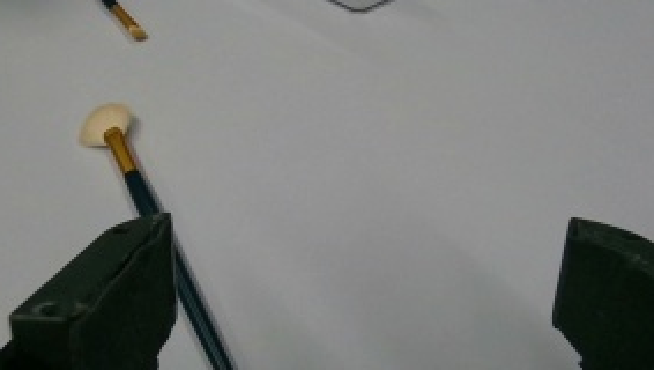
**Question:** What's the 3D distance the spot at (435, 366) to the spot at (225, 313)?
**Answer:** Taking depth into account, the spot at (435, 366) and the spot at (225, 313) are 0.069 meters apart.

**Question:** Compute the norm of the vector from the spot at (290, 204) to the spot at (588, 24).
**Answer:** distance from the spot at (290, 204) to the spot at (588, 24) is roughly 0.221 meters

**Question:** i need the depth for the spot at (225, 313)
**Answer:** The distance from the camera to the spot at (225, 313) is 0.165 meters.

